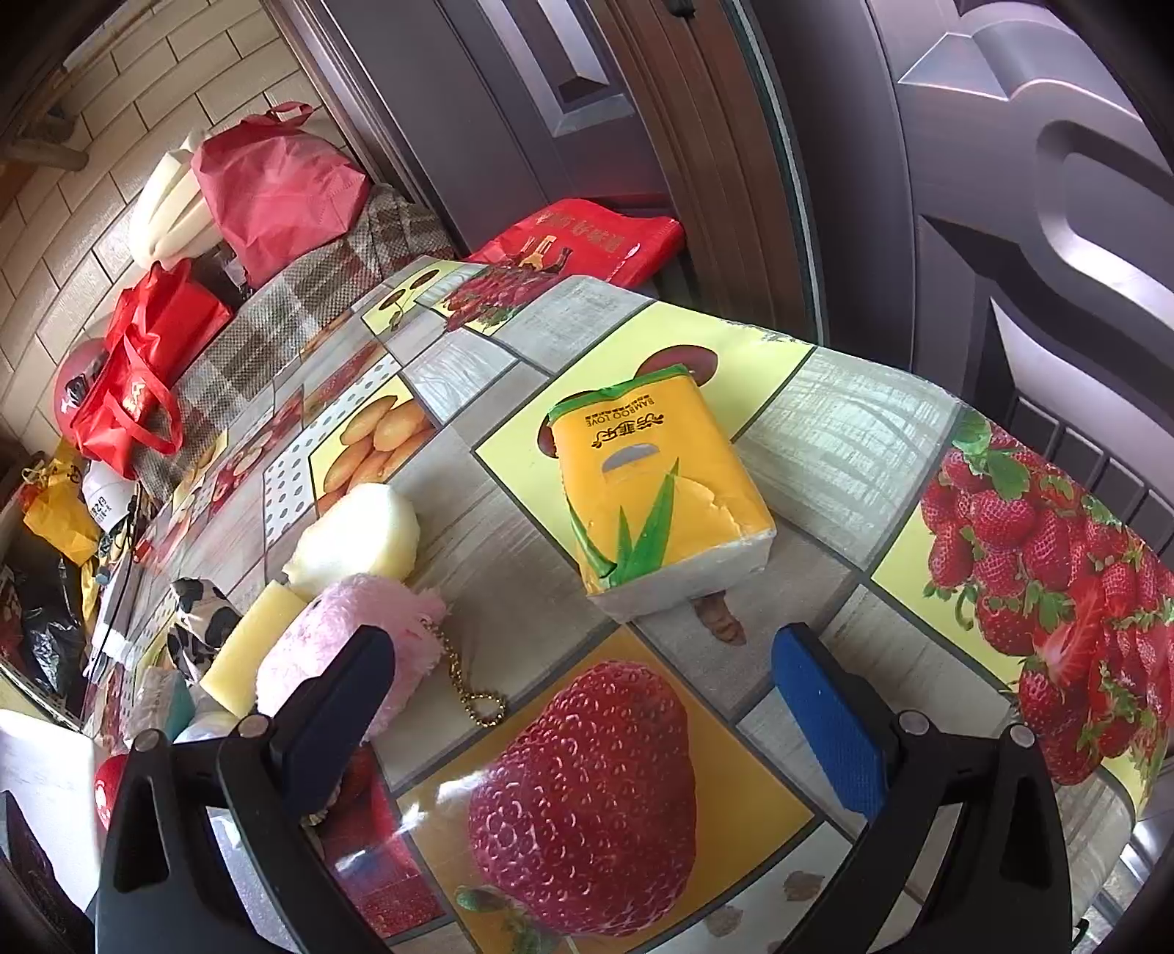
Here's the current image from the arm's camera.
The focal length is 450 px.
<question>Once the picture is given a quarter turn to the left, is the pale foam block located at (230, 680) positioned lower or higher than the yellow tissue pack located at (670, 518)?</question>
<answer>lower</answer>
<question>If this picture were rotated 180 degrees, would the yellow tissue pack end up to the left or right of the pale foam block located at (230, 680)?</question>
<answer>left</answer>
